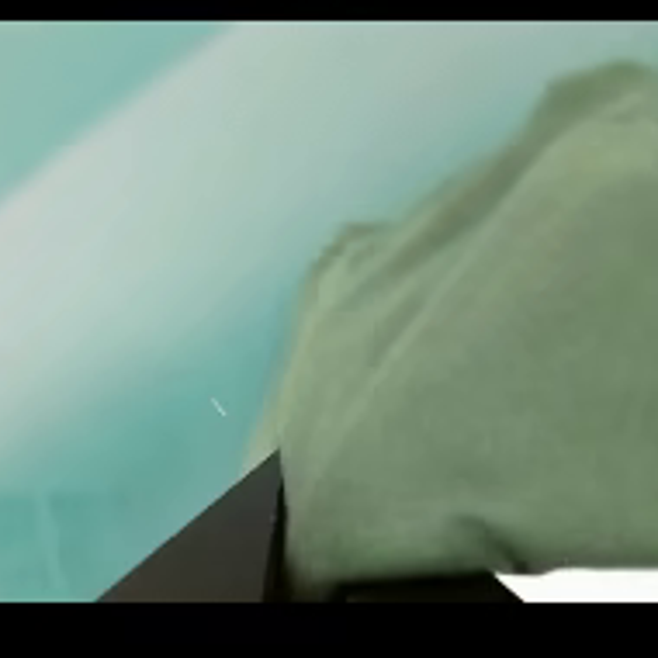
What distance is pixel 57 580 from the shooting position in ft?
1.691

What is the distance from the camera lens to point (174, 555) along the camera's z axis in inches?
4.54

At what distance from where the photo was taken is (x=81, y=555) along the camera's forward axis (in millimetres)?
511

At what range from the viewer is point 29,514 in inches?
21.11

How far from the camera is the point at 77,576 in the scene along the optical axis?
0.509 m
